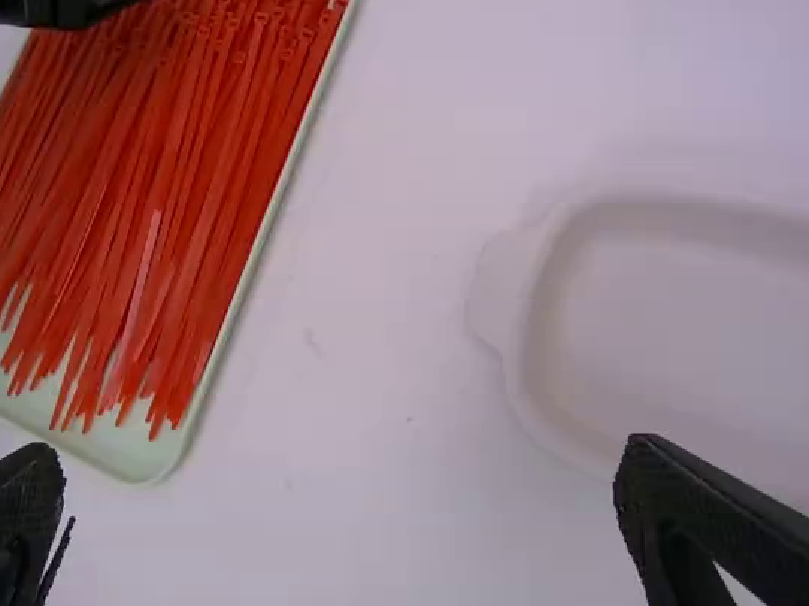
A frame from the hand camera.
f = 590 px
- sensor-to-white dish at (670, 320) distance: 11.9 in
